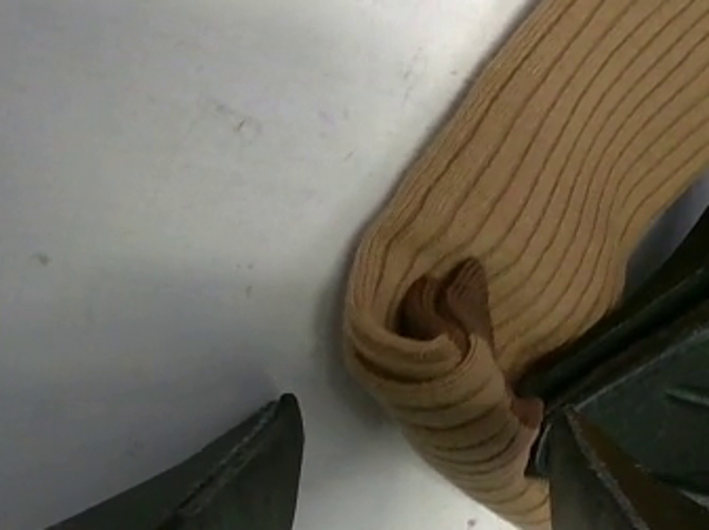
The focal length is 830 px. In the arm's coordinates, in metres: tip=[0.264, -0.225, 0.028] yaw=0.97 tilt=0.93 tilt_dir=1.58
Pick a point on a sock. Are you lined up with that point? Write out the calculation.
Sock: pixel (613, 97)
Where the gripper would land if it went straight down: (382, 404)
Error right in the image ≈ 0.069 m
Error up in the image ≈ 0.050 m
Image right, in the arm's axes = (cos(yaw), sin(yaw)) = (cos(0.97), sin(0.97)) = (0.565, 0.825)
Image up, in the arm's axes = (-sin(yaw), cos(yaw)) = (-0.825, 0.565)
Move = error right × image right + error up × image up = 0.069 × (0.565, 0.825) + 0.050 × (-0.825, 0.565) = (-0.002, 0.085) m
Goal = tip + move = (0.264, -0.225) + (-0.002, 0.085) = (0.262, -0.140) m
Length of the move = √((-0.002)² + 0.085²) = 0.085 m
Lined up (within 0.02 m)? 0.085 ≥ 0.02, so no
